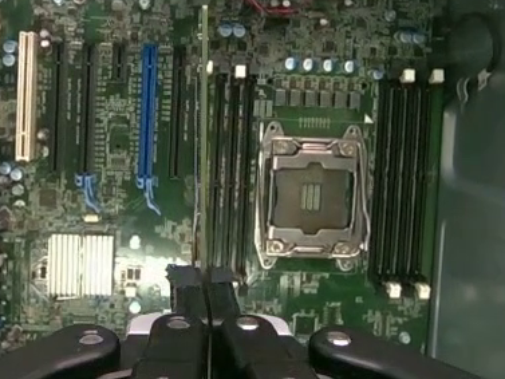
Query: How far does the camera sit from the CPU socket in cm?
Result: About 36.8 cm.
Query: How far does the camera sit from the motherboard at (224, 121) in cm?
Result: About 36.6 cm.
Query: How far would I have to move to get from the CPU socket at (312, 185) to the motherboard at (224, 121) in a straight line in cm?
Result: Roughly 7.6 cm.
Query: would the CPU socket be more than 5.5 cm across
Result: Yep.
